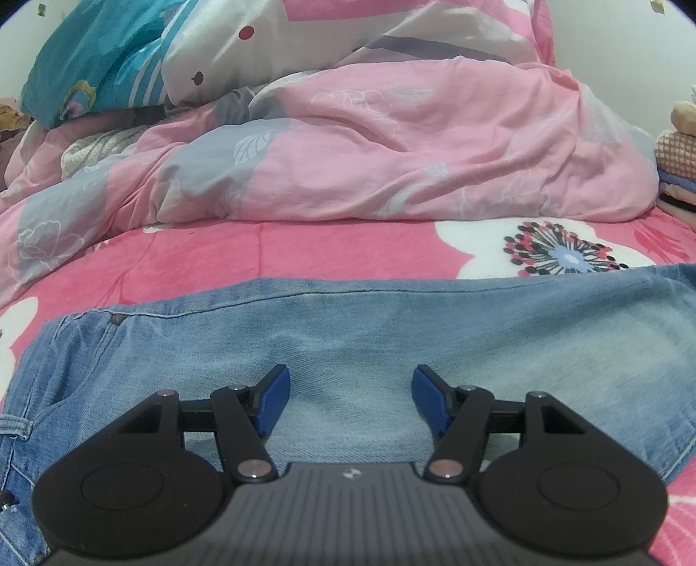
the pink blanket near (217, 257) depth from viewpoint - 0.26 m
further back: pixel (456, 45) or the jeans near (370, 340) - Pixel (456, 45)
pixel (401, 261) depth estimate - 0.24 m
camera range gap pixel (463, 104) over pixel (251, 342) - 0.17 m
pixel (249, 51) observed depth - 0.32 m
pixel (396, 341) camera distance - 0.17 m
